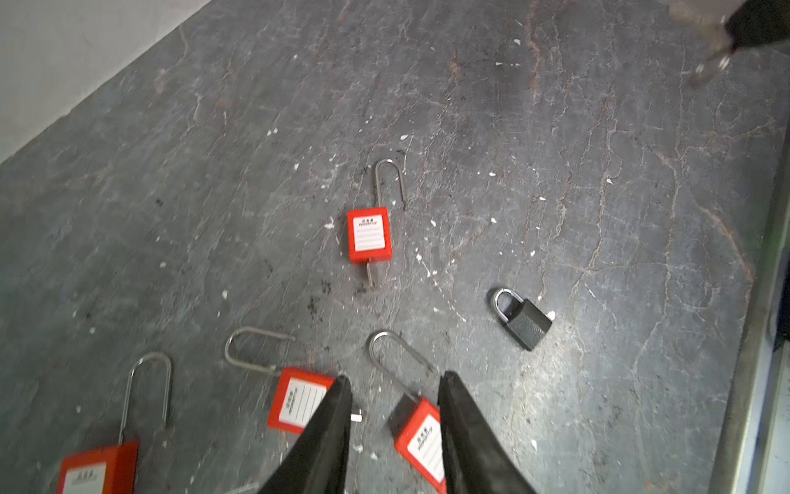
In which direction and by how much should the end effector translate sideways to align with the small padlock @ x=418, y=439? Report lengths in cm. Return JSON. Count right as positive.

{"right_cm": 1.9}

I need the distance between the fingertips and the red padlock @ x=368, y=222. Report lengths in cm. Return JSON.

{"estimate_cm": 17.7}

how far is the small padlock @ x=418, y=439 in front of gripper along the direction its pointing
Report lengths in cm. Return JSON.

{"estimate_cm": 5.8}

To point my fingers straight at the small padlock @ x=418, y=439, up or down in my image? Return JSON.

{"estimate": "down"}

